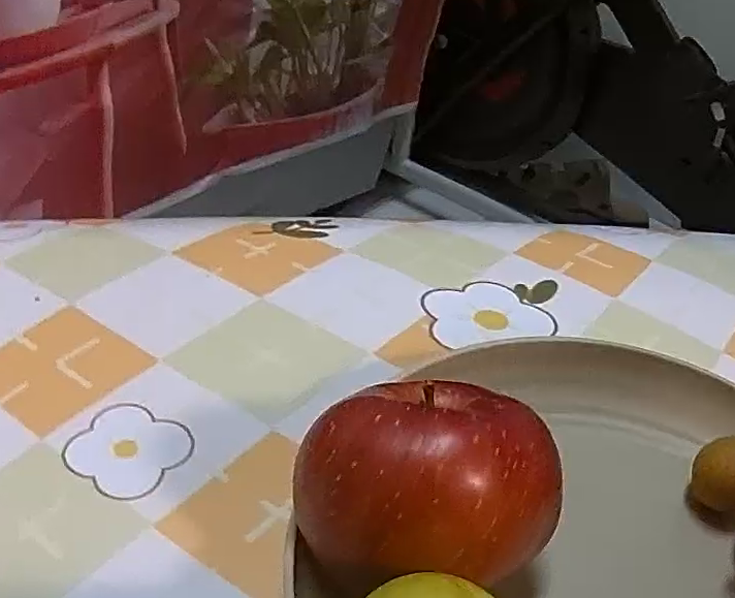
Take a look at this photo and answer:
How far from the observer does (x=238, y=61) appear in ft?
3.102

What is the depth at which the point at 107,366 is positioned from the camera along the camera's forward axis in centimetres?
27.7

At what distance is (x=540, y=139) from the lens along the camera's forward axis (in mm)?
1298

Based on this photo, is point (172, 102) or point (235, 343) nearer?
point (235, 343)

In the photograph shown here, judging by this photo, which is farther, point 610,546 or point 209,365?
point 209,365

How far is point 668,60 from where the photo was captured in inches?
43.13

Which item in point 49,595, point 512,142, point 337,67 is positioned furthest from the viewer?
point 512,142

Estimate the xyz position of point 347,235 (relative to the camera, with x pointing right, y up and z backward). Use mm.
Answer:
(-10, 30, -372)

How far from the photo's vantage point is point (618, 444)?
257 mm

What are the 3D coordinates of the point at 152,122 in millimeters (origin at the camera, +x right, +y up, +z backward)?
(-254, 216, -880)

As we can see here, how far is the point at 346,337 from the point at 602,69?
1.042 meters

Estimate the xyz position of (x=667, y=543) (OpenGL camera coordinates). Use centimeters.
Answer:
(9.7, -7.6, -22.6)

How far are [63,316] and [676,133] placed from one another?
1.073 metres

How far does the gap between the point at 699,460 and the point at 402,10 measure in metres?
1.024

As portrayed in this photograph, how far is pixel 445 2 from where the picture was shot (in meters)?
1.274

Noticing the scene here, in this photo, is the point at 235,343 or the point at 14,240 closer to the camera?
the point at 235,343

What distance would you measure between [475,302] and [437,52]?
3.557ft

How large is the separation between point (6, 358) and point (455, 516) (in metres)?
0.195

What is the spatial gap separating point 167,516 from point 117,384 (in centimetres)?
6.5

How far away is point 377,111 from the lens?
47.71 inches

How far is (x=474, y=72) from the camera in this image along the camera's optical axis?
1290 mm

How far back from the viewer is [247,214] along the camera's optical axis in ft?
3.616

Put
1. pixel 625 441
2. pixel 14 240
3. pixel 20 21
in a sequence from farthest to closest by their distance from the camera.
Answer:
1. pixel 20 21
2. pixel 14 240
3. pixel 625 441
